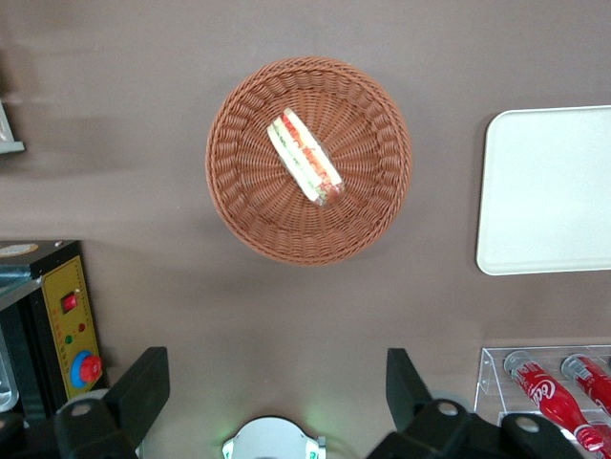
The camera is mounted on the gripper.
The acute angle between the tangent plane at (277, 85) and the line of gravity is 29°.
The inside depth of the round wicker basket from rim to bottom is 4.4 cm.
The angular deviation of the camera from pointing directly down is 16°.
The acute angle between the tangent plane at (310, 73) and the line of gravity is 26°.
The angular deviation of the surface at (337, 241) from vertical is 38°.
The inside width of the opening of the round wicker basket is 27.4 cm.
